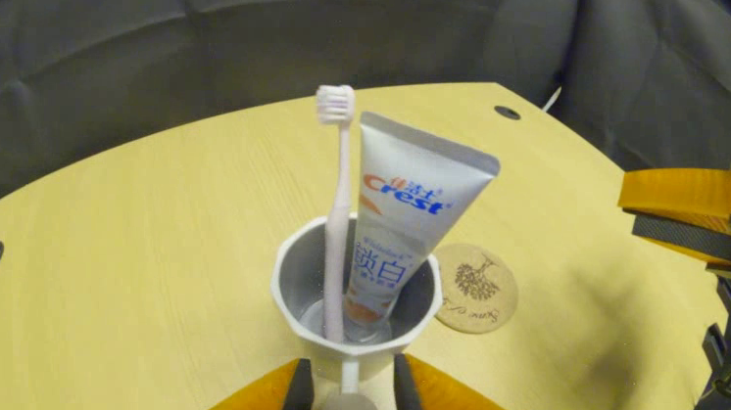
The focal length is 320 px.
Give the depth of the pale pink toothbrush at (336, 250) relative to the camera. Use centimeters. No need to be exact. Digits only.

14

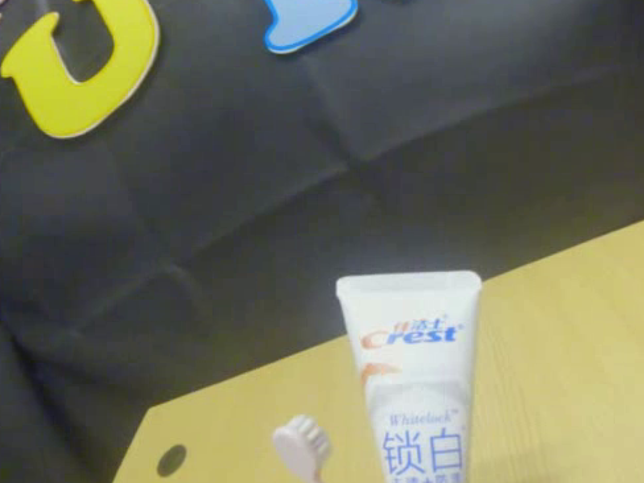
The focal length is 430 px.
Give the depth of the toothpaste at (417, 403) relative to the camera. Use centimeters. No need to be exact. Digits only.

10

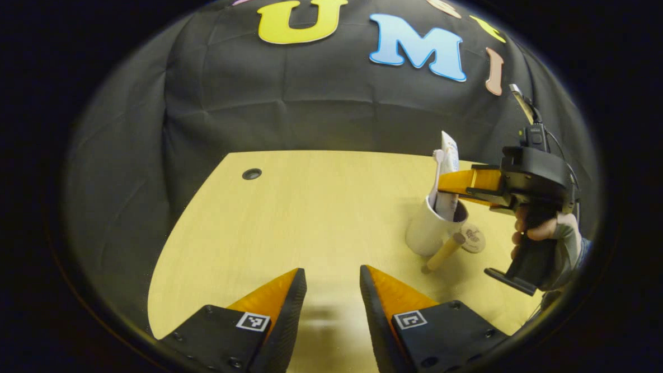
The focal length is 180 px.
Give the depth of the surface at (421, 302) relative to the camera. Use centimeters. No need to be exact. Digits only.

7

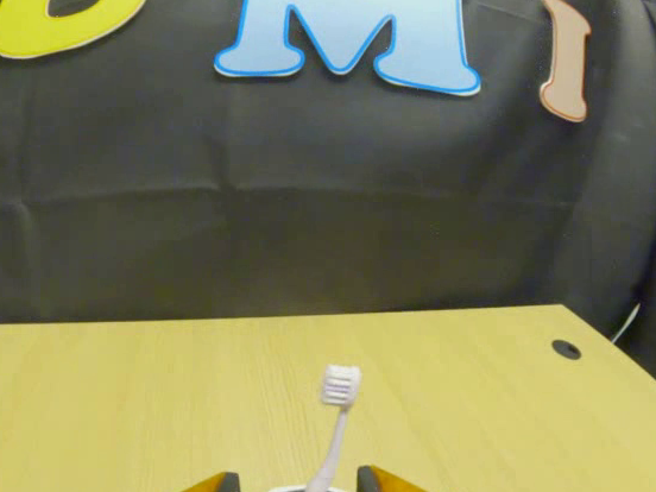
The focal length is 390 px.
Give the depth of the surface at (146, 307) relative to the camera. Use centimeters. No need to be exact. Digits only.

55

